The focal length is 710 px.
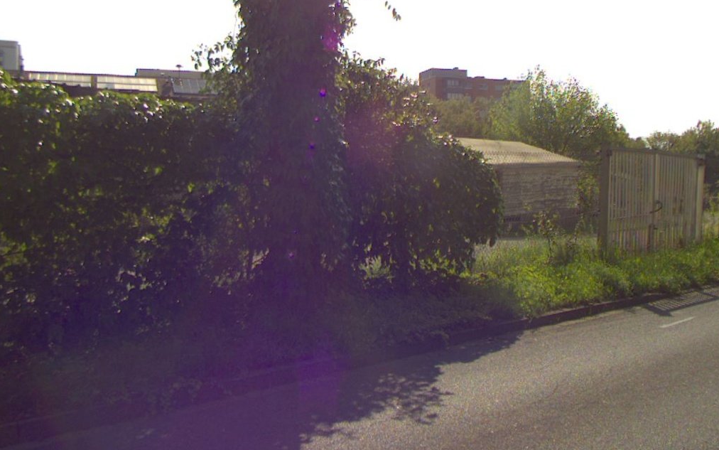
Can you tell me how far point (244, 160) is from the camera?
691cm

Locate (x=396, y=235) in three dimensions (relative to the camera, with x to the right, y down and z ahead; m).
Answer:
(0.43, 0.11, 8.42)

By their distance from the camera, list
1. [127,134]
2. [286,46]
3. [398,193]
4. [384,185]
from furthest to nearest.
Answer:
[398,193]
[384,185]
[286,46]
[127,134]

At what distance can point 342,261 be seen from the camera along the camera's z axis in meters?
6.85

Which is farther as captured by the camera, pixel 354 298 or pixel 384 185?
pixel 384 185

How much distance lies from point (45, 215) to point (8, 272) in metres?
0.52

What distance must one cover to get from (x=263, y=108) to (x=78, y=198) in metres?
1.86

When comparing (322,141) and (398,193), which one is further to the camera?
(398,193)

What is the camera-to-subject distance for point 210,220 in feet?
22.7

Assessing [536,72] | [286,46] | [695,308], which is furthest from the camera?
[536,72]

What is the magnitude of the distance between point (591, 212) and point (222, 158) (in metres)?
7.41

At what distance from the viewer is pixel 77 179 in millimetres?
5521

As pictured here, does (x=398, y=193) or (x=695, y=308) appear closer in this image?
(x=398, y=193)

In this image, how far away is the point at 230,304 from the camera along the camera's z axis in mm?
6728

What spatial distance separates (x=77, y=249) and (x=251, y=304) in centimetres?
168

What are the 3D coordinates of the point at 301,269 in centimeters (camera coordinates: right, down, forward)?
(-56, 40, 665)

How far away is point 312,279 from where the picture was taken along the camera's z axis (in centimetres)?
670

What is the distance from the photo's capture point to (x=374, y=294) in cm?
814

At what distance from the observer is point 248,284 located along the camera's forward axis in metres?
6.91

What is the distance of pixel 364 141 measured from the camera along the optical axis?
26.3 feet

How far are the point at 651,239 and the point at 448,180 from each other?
6.25 m

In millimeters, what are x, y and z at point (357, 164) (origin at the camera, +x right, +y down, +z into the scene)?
(-32, -653, 7902)

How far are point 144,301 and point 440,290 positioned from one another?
13.4ft
